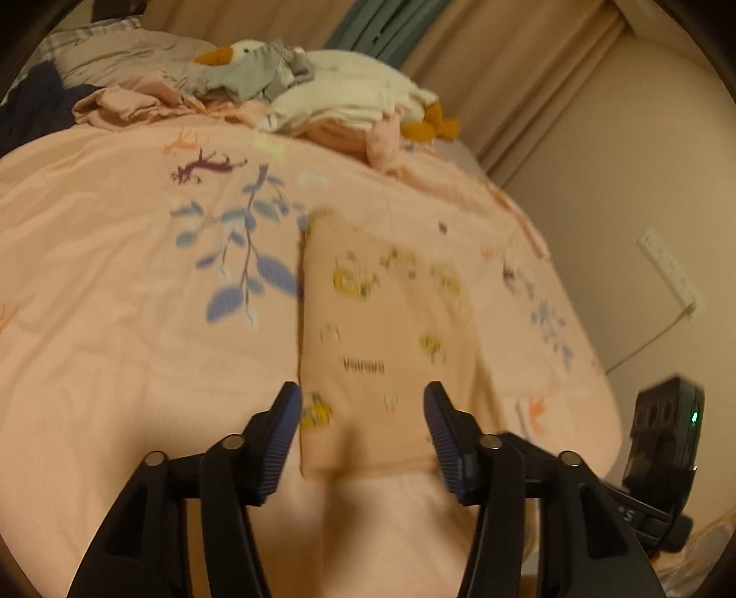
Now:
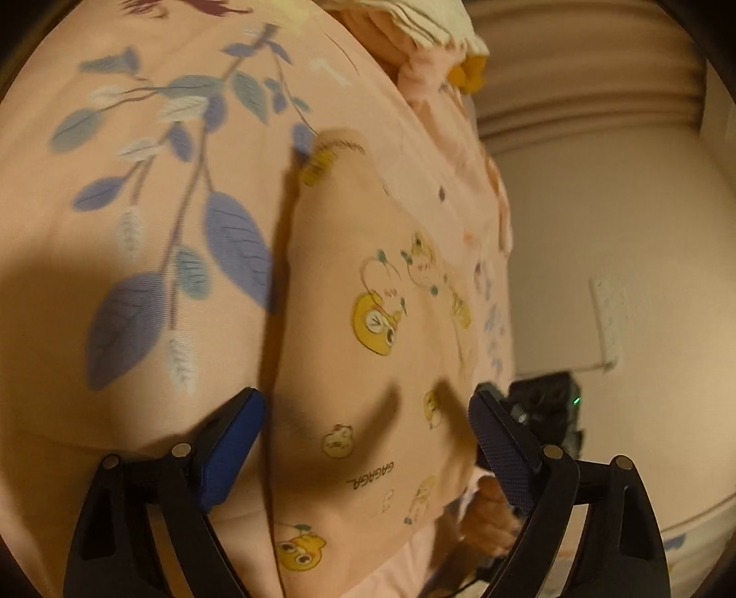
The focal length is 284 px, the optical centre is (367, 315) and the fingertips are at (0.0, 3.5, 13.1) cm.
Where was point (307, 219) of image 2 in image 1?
[307, 254]
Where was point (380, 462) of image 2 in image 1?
[368, 358]
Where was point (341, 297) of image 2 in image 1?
[326, 276]
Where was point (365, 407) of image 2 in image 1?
[345, 320]
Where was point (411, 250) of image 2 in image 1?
[388, 257]
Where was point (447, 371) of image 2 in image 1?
[438, 325]
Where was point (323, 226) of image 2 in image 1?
[312, 251]
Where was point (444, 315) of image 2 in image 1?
[429, 291]
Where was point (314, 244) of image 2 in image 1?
[310, 260]
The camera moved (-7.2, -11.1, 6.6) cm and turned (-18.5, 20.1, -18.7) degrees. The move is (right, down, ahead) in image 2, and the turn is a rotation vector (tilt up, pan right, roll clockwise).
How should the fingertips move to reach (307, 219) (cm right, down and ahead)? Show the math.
Same point in image 1: (307, 254)
Lens distortion: small
Corrected for the turn = (307, 254) rotated by (18.5, -20.1, 18.7) degrees = (220, 87)
Shift in y = 87 - 219 = -132 px
Pixels from centre = 87 - 315 = -228 px
Depth = (focal length * move down - pixels from centre * move ahead) / shift = (284 * (-11.1) - (-228) * 6.6) / (-132) = (-3152.4 - (-1504.8)) / (-132) = -1647.6 / (-132) = 12.5 cm
Right of the camera: about -2.8 cm
Down from the camera: about -4.5 cm
From the fingertips = (right, down, depth) - fingertips = (-2.8, -4.5, 12.5) - (0.0, 3.5, 13.1) = (-2.8, -8.0, -0.6) cm
Between the fingers? no
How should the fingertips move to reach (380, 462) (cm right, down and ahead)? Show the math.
Same point in image 1: (368, 358)
Lens distortion: noticeable, but triangulation still works here
Corrected for the turn = (368, 358) rotated by (18.5, -20.1, 18.7) degrees = (265, 246)
Shift in y = 246 - 462 = -216 px
Pixels from centre = 246 - 315 = -69 px
Depth = (focal length * move down - pixels from centre * move ahead) / shift = (284 * (-11.1) - (-69) * 6.6) / (-216) = (-3152.4 - (-455.4)) / (-216) = -2697 / (-216) = 12.5 cm
Right of the camera: about 0.6 cm
Down from the camera: about 7.1 cm
From the fingertips = (right, down, depth) - fingertips = (0.6, 7.1, 12.5) - (0.0, 3.5, 13.1) = (0.6, 3.6, -0.6) cm
Between the fingers? no
